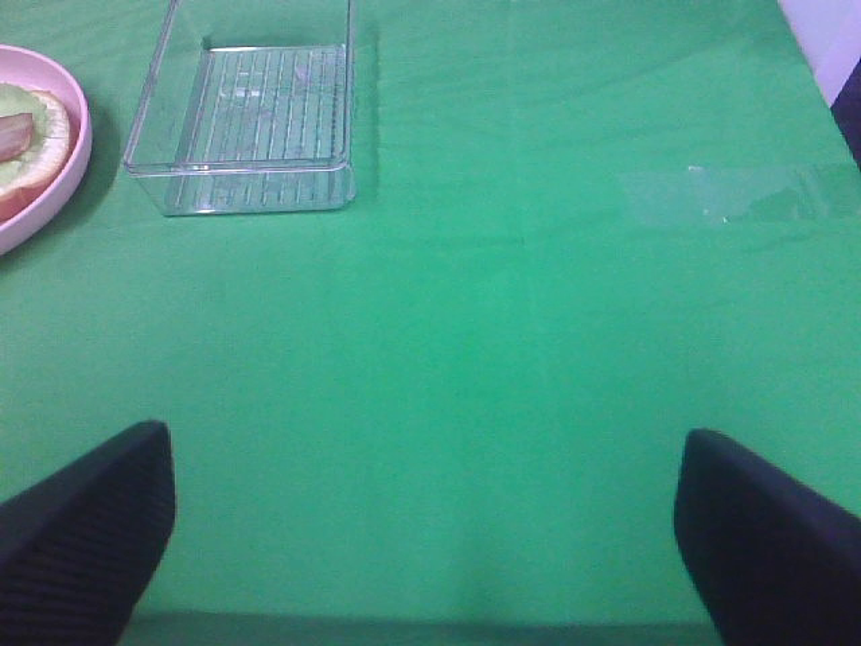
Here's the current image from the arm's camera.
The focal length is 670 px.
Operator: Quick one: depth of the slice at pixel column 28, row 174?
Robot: 423 mm
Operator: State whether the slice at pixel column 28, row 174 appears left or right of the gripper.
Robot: left
